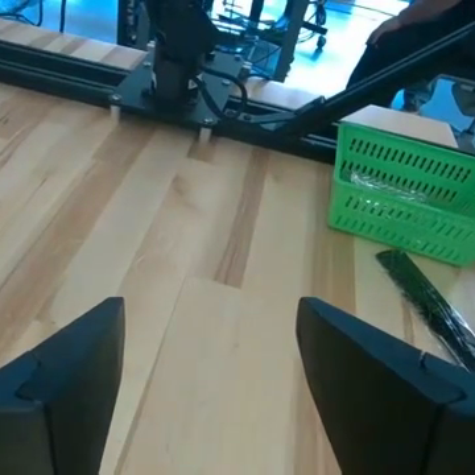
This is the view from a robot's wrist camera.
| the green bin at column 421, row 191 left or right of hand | right |
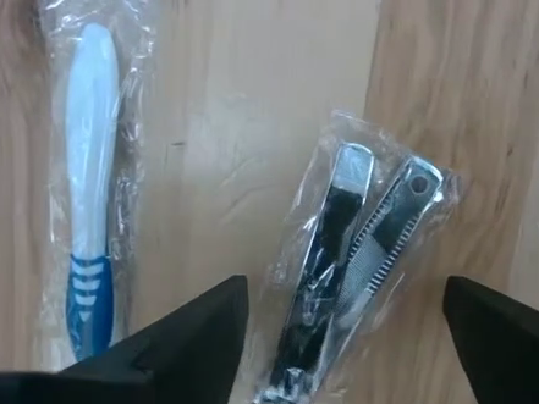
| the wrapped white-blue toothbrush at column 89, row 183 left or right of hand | left |
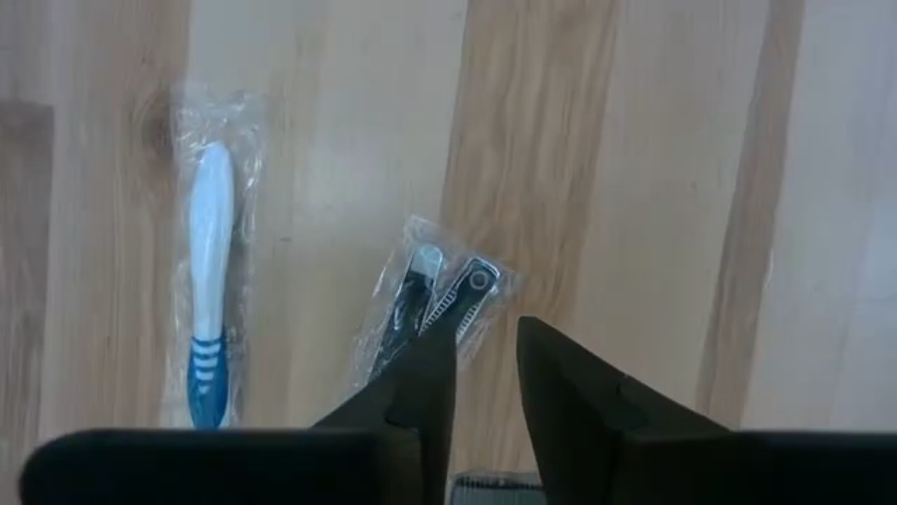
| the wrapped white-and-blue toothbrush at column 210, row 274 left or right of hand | left |
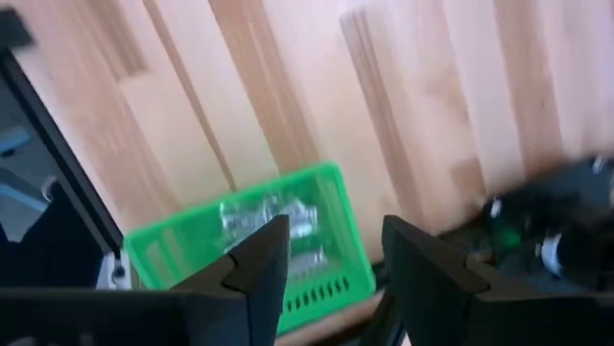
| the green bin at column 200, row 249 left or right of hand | left |
